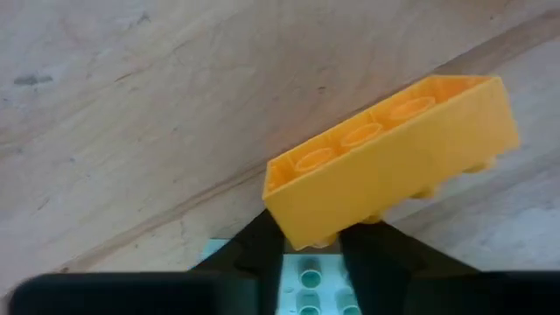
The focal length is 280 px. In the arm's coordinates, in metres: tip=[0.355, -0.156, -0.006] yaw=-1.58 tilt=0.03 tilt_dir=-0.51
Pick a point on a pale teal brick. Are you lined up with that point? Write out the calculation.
Pale teal brick: at (308, 284)
Going straight down, the gripper lands at: (308, 208)
Error right in the image ~ -0.001 m
Error up in the image ~ -0.026 m
Image right, in the arm's axes = (cos(yaw), sin(yaw)) = (cos(-1.58), sin(-1.58)) = (-0.009, -1.000)
Image up, in the arm's axes = (-sin(yaw), cos(yaw)) = (1.000, -0.009)
Move = error right * image right + error up * image up = -0.001 * (-0.009, -1.000) + (-0.026) * (1.000, -0.009) = (-0.026, 0.001) m
Goal = tip + move = (0.355, -0.156) + (-0.026, 0.001) = (0.329, -0.155) m
Distance to move = sqrt((-0.026)**2 + 0.001**2) = 0.026 m
Lined up (within 0.02 m)? 0.026 >= 0.02, so no
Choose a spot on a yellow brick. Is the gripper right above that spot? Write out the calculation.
Yellow brick: at (390, 150)
Going straight down, the gripper lands at: (308, 208)
Error right in the image ~ 0.016 m
Error up in the image ~ 0.033 m
Image right, in the arm's axes = (cos(yaw), sin(yaw)) = (cos(-1.58), sin(-1.58)) = (-0.009, -1.000)
Image up, in the arm's axes = (-sin(yaw), cos(yaw)) = (1.000, -0.009)
Move = error right * image right + error up * image up = 0.016 * (-0.009, -1.000) + 0.033 * (1.000, -0.009) = (0.033, -0.016) m
Goal = tip + move = (0.355, -0.156) + (0.033, -0.016) = (0.388, -0.172) m
Distance to move = sqrt(0.033**2 + (-0.016)**2) = 0.037 m
Lined up (within 0.02 m)? 0.037 >= 0.02, so no
